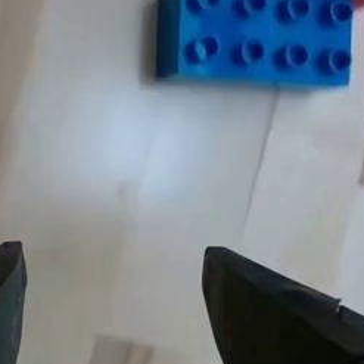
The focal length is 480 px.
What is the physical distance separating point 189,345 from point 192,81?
0.319ft

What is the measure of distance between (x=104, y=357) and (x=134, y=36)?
115mm

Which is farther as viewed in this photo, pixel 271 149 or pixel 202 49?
pixel 271 149

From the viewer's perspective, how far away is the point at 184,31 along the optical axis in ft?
0.523

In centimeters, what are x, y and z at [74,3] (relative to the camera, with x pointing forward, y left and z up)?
(16.2, 3.7, 6.2)

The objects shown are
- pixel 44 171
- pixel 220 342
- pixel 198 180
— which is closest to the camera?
pixel 220 342

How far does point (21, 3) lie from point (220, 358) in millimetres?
147

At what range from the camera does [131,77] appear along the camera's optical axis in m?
0.171

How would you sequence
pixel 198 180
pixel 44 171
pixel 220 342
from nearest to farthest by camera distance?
pixel 220 342, pixel 44 171, pixel 198 180

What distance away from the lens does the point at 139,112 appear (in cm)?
17.2

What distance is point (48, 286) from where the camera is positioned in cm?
16.0

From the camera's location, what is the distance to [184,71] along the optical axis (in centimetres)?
15.9

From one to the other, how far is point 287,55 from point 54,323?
12.0cm

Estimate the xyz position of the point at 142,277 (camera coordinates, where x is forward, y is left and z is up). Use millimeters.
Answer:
(174, 15, -34)

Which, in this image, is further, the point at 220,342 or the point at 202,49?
the point at 202,49

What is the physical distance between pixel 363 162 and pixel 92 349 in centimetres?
13.0

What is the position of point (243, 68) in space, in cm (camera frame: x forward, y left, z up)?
(16.7, -1.9, 3.8)

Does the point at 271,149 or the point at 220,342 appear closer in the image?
the point at 220,342

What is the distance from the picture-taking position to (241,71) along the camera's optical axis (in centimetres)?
16.7

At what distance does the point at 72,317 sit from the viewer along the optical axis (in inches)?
6.45

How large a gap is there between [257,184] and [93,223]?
6.5cm

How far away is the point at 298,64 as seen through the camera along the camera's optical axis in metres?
0.173

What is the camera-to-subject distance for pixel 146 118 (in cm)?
17.3
